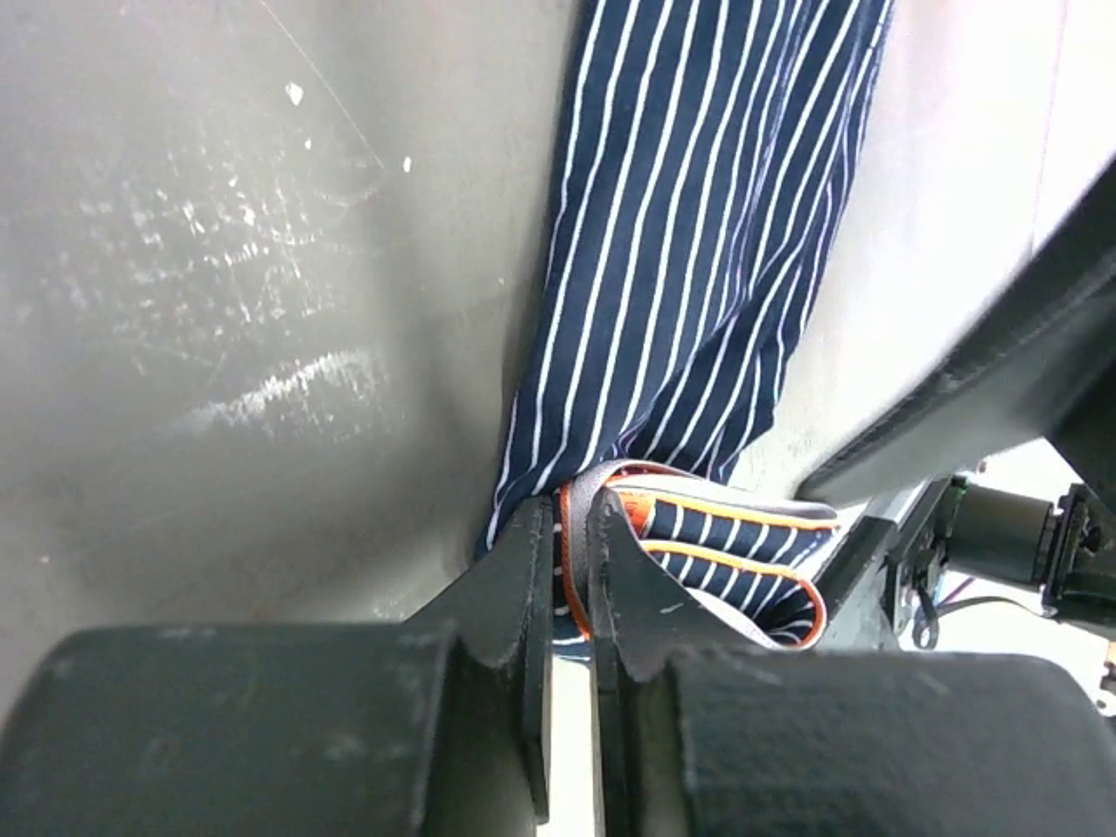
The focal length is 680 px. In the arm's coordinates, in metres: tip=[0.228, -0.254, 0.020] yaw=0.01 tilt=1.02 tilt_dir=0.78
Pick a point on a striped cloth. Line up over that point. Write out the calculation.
Striped cloth: at (715, 114)
Spot straight below the gripper: (525, 493)
Gap right in the image ~ 0.044 m
Gap up in the image ~ 0.085 m
Image right, in the arm's axes = (cos(yaw), sin(yaw)) = (cos(0.01), sin(0.01)) = (1.000, 0.010)
Image up, in the arm's axes = (-sin(yaw), cos(yaw)) = (-0.010, 1.000)
Move = gap right * image right + gap up * image up = 0.044 * (1.000, 0.010) + 0.085 * (-0.010, 1.000) = (0.043, 0.085) m
New position = tip + move = (0.228, -0.254) + (0.043, 0.085) = (0.271, -0.169) m
Length of the move = sqrt(0.043**2 + 0.085**2) = 0.095 m
Lined up before moving (within 0.02 m)? 0.095 >= 0.02, so no
